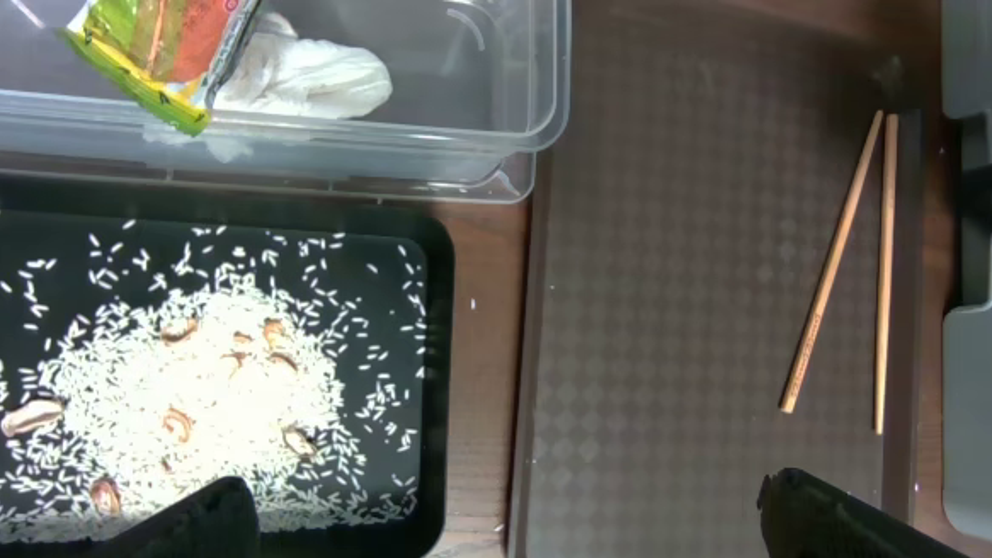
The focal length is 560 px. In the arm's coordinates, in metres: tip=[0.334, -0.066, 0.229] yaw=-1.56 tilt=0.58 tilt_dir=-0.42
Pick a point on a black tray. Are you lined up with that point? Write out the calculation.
Black tray: at (51, 210)
Going straight down, the gripper lands at: (395, 388)
Gap right in the picture: about -0.178 m
Gap up in the picture: about 0.094 m
Picture right, in the arm's axes = (cos(yaw), sin(yaw)) = (cos(-1.56), sin(-1.56)) = (0.011, -1.000)
Picture up, in the arm's axes = (-sin(yaw), cos(yaw)) = (1.000, 0.011)
Move = gap right * picture right + gap up * picture up = -0.178 * (0.011, -1.000) + 0.094 * (1.000, 0.011) = (0.092, 0.179) m
Target = tip + move = (0.334, -0.066) + (0.092, 0.179) = (0.426, 0.113) m
Distance to move = sqrt(0.092^2 + 0.179^2) = 0.201 m
Lined up (within 0.02 m)? 0.201 >= 0.02, so no
